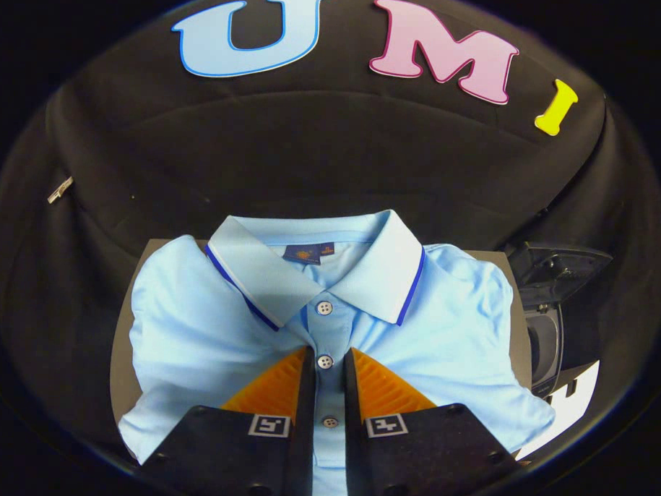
Q1. From where this photo was taken, how far away is the spot at (x=355, y=278)?
[a] 11.9 in
[b] 6.4 in
A1. [b] 6.4 in

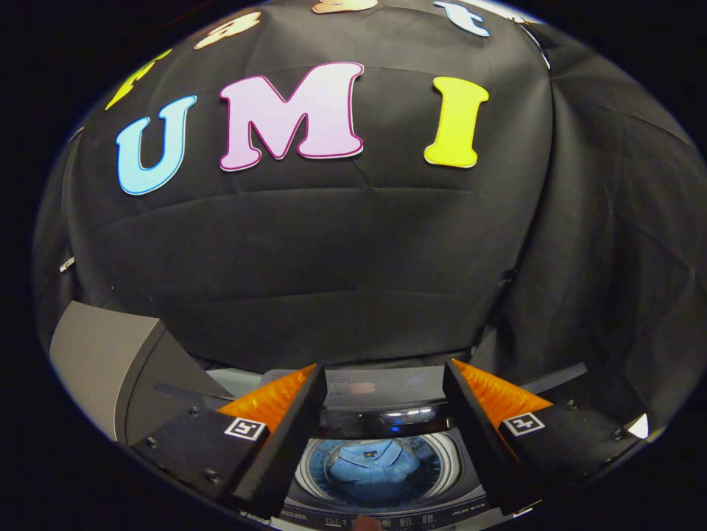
Q2. From where this photo was taken, how far away is the spot at (x=415, y=263)?
[a] 59.8 in
[b] 5.9 in
[c] 27.6 in
[d] 12.8 in
A2. [c] 27.6 in

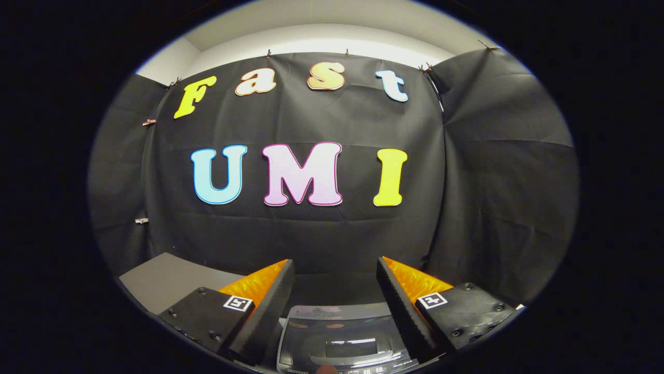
Q3. From where this photo was taken, how far away is the spot at (x=219, y=173)?
[a] 18.4 in
[b] 26.9 in
A3. [b] 26.9 in

